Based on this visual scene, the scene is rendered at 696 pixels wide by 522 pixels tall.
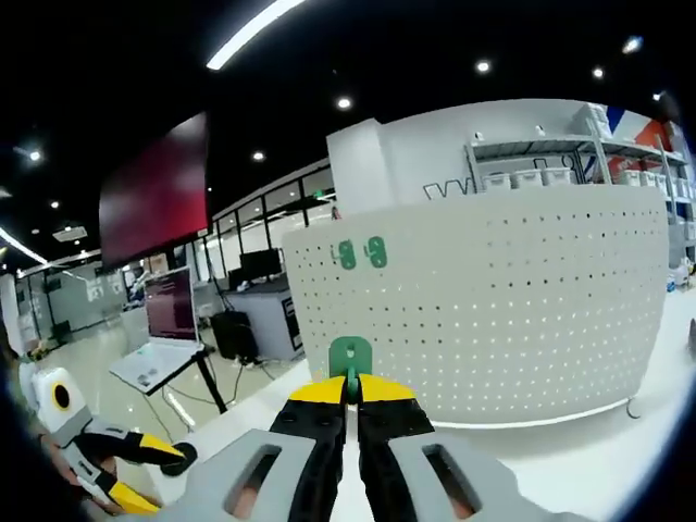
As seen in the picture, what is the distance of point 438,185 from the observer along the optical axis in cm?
241.3

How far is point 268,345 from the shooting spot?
230.8 cm

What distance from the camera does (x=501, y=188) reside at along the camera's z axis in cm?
165.4

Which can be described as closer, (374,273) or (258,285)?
(374,273)

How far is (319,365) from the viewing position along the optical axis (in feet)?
1.419

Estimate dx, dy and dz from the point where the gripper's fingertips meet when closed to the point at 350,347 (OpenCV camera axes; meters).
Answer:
(-0.012, -0.009, 0.002)

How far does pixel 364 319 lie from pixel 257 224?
192.56 inches

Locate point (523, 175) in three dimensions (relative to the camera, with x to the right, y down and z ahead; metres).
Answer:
(1.529, -0.832, 1.500)

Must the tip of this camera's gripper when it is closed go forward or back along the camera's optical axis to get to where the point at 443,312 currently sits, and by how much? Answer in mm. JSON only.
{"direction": "forward", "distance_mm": 165}

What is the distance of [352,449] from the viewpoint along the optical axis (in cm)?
30.4

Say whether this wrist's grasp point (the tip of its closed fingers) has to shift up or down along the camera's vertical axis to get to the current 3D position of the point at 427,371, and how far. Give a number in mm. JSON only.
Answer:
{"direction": "down", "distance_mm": 104}

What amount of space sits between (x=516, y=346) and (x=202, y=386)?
2500mm

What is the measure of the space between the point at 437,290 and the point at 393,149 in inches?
110.17

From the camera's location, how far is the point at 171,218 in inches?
17.34

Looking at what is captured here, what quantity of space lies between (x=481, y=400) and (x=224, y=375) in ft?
8.132

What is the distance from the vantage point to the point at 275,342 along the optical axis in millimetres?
2257

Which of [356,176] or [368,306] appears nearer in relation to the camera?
[368,306]

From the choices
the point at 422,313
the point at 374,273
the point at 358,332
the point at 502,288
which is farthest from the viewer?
the point at 358,332

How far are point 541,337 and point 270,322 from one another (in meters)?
2.344

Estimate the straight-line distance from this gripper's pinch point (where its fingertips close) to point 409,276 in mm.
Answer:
198

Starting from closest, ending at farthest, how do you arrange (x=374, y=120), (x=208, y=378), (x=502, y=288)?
(x=502, y=288) < (x=208, y=378) < (x=374, y=120)

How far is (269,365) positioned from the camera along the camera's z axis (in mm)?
2157

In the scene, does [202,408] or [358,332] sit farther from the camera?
[202,408]

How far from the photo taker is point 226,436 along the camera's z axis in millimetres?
328

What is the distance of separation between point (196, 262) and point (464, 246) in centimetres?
593.5

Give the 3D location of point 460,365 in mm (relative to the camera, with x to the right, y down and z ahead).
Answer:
(160, 143, 290)

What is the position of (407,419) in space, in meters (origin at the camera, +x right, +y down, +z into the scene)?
(0.019, 0.052, 0.066)
